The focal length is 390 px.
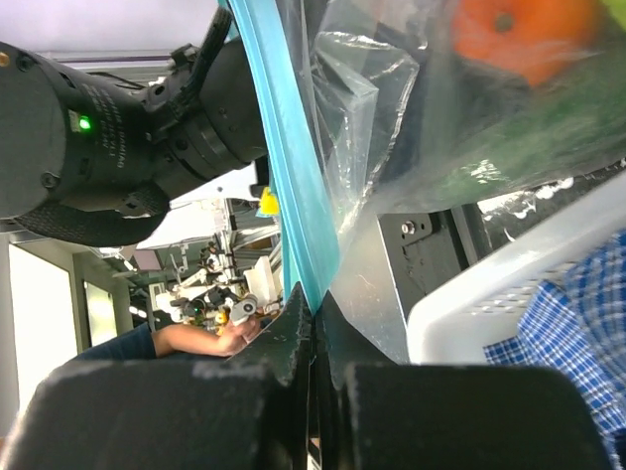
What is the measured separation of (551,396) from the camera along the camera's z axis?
3.1cm

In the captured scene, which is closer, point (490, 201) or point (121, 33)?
point (490, 201)

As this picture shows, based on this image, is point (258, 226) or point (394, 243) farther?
point (258, 226)

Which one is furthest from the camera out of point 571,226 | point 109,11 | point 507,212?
point 109,11

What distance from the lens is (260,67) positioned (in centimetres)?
11.5

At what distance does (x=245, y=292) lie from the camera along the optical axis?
1098 millimetres

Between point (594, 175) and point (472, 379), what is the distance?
0.803 ft

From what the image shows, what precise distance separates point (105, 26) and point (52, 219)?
516mm

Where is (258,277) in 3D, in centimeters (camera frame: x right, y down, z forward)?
(-15.1, 11.9, 108.2)

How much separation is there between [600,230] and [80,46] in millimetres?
702

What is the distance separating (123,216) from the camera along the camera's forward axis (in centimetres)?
20.4

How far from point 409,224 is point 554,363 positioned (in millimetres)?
223

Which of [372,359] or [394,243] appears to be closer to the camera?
[372,359]

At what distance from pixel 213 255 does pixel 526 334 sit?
2.695 metres

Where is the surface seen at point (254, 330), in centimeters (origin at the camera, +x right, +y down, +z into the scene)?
(-15.0, 24.5, 99.8)

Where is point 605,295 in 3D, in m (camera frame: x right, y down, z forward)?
(0.081, 0.017, 0.105)

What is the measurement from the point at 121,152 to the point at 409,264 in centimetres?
31.8

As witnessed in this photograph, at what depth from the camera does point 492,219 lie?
0.998ft

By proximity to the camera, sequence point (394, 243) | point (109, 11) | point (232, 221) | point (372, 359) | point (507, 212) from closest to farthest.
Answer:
1. point (372, 359)
2. point (507, 212)
3. point (394, 243)
4. point (109, 11)
5. point (232, 221)

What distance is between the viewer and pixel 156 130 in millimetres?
187

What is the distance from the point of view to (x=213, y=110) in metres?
0.182

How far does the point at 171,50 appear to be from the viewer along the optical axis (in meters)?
0.634

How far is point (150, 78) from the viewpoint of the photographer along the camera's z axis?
63.8cm
